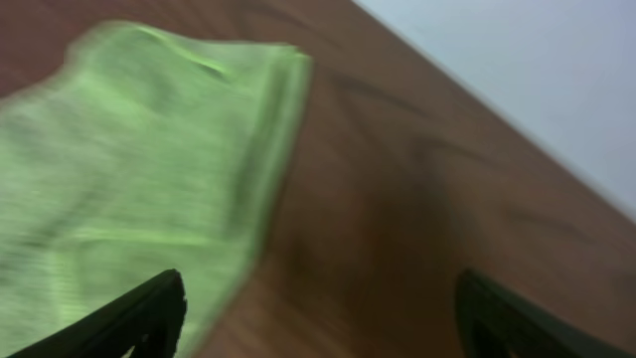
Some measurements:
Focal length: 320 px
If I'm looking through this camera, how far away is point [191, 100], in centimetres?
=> 23.5 centimetres
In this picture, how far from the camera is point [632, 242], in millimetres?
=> 331 millimetres
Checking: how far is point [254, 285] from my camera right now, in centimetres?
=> 20.4 centimetres
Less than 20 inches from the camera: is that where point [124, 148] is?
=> yep
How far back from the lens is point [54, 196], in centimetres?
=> 18.7 centimetres
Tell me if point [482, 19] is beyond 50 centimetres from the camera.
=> nope
